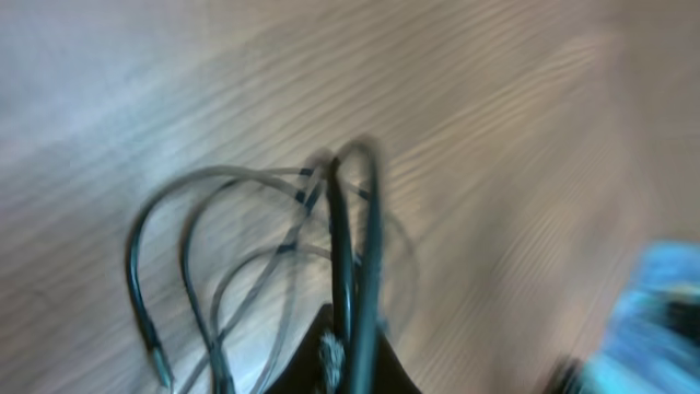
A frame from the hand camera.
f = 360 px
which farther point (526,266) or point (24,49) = Point (526,266)
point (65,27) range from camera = 17.0 centimetres
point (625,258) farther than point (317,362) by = 51.2 centimetres
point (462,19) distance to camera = 34.2 centimetres
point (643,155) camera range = 62.9 centimetres
